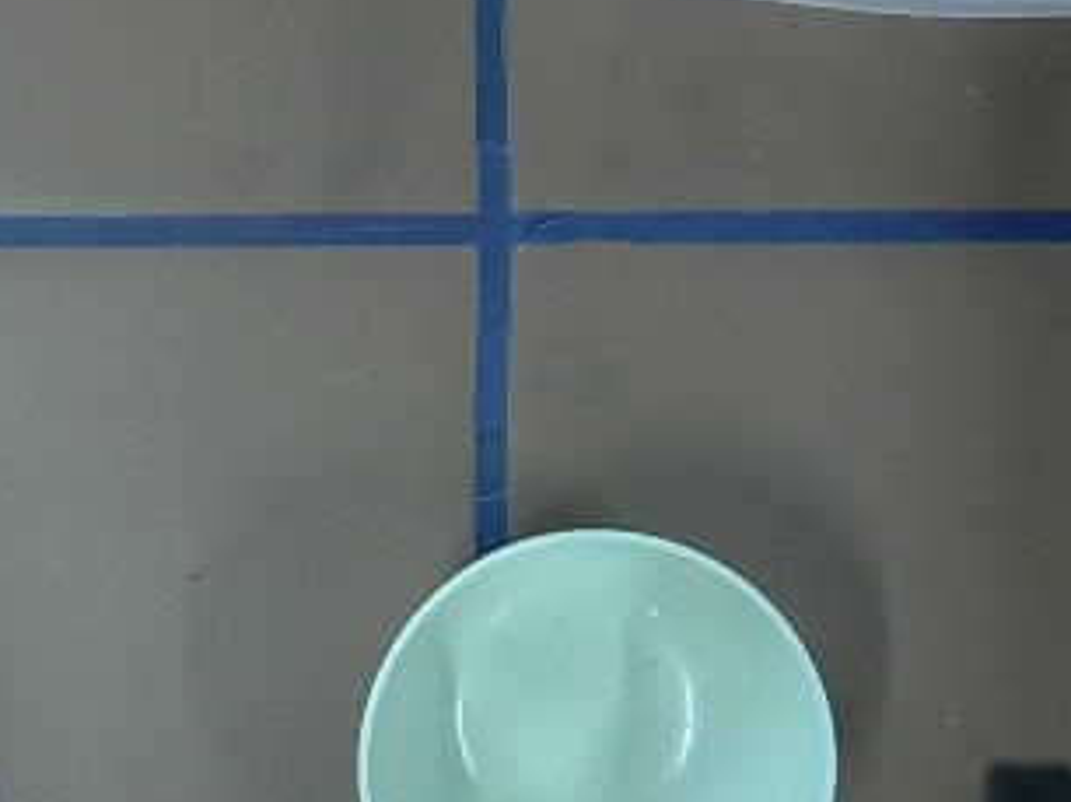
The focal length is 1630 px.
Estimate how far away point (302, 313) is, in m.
0.506
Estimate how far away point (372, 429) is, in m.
0.508
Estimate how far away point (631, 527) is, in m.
0.508
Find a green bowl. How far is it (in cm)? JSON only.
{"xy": [596, 740], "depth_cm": 50.3}
